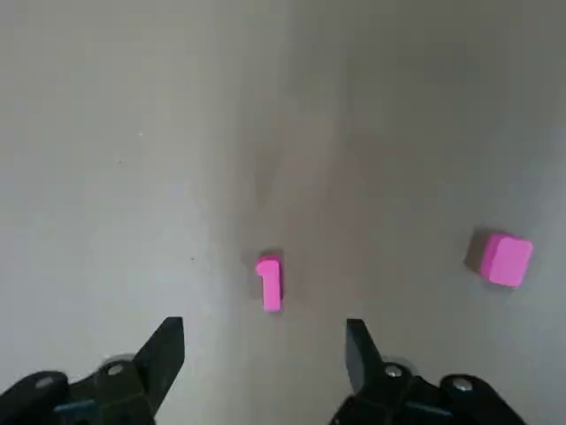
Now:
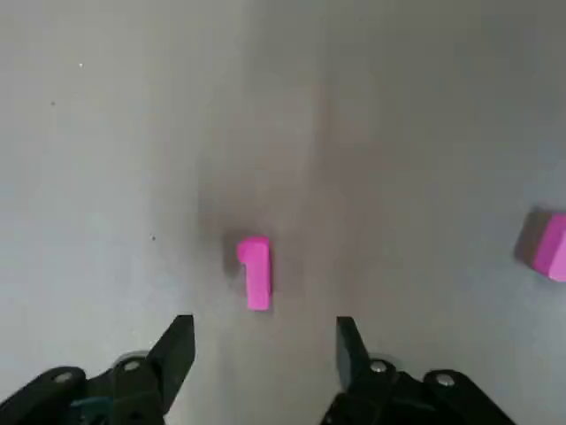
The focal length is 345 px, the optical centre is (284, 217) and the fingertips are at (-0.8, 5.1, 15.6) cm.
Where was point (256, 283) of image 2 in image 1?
[270, 290]
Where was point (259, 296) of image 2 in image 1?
[272, 300]
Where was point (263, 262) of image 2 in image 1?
[276, 274]
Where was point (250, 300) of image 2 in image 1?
[265, 304]
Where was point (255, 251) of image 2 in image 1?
[269, 265]
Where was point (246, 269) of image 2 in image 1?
[263, 280]
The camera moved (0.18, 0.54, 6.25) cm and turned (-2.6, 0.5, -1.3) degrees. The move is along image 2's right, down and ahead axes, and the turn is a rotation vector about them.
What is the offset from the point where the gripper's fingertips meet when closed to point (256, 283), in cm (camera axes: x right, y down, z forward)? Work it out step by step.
Match in image 1: (270, 290)
Lens distortion: small, but there's too little parallax to triangulate reliably
Depth by eye ≈ 18.0 cm
Right of the camera = (x - centre x) × depth / focal length = (256 - 284) × 18.0 / 345 = -1.5 cm
Down from the camera = (y - centre y) × depth / focal length = (283 - 217) × 18.0 / 345 = 3.4 cm
From the fingertips = (right, down, depth) - fingertips = (-1.5, 3.4, 18.0) - (-0.8, 5.1, 15.6) = (-0.7, -1.7, 2.4) cm
Would closing now pinch that exact spot? no
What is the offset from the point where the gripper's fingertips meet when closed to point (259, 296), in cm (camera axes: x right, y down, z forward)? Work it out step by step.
Match in image 1: (272, 300)
Lens distortion: small
Without the rotation = (272, 300) rotated by (2.6, -0.5, 1.3) degrees = (267, 283)
Parallax in y = 283 - 296 = -13 px
Pixels from centre = 283 - 217 = 66 px
Depth = (focal length × move down - pixels from centre × move ahead) / parallax = (345 × 0.54 - 66 × 6.25) / (-13) = (186.3 - 412.5) / (-13) = -226.2 / (-13) = 17.4 cm
Right of the camera = (x - centre x) × depth / focal length = (259 - 284) × 17.4 / 345 = -1.3 cm
Down from the camera = (y - centre y) × depth / focal length = (296 - 217) × 17.4 / 345 = 4.0 cm
From the fingertips = (right, down, depth) - fingertips = (-1.3, 4.0, 17.4) - (-0.8, 5.1, 15.6) = (-0.5, -1.1, 1.8) cm
Would closing now pinch that exact spot? no
